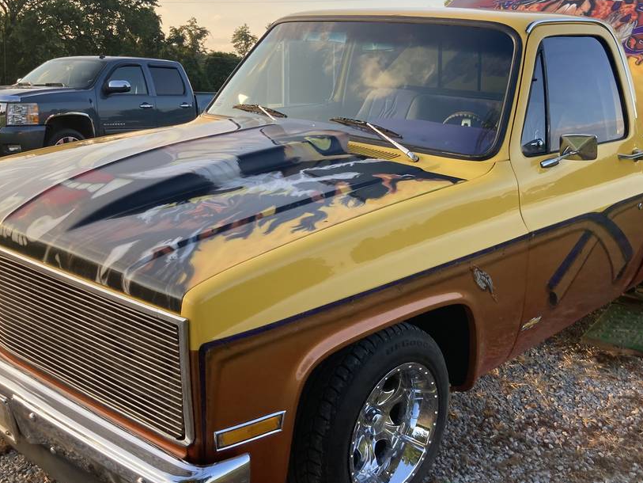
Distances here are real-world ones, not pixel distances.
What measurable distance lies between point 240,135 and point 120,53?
1531 inches

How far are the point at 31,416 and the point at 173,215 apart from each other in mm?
828

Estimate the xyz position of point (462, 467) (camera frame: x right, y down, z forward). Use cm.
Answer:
(66, 106, 322)

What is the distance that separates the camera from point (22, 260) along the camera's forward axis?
2.41 metres

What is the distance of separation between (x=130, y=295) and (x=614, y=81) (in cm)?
304

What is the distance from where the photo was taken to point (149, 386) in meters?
2.11

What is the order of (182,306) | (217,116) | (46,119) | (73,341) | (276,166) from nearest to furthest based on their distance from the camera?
(182,306) → (73,341) → (276,166) → (217,116) → (46,119)

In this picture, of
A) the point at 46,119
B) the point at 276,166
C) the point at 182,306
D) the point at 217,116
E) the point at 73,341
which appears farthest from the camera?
the point at 46,119

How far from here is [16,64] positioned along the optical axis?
37992 millimetres

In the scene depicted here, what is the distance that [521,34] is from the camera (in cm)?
316

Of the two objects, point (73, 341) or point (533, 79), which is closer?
point (73, 341)

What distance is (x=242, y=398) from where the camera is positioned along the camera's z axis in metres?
2.08

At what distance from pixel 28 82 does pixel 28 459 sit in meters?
9.71

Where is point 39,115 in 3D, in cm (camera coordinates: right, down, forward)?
(-396, -178, 968)

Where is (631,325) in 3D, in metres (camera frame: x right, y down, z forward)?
(2.11, 0.57, 4.60)

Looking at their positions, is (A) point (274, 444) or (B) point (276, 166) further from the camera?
(B) point (276, 166)

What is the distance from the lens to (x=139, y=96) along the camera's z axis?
11130 mm

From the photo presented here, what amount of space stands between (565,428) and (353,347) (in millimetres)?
1783

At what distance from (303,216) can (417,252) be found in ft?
1.48

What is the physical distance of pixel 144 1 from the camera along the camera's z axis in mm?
39442

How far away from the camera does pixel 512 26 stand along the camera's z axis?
319 centimetres

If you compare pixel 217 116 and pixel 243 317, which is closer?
pixel 243 317

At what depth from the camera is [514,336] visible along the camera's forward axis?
3112 mm
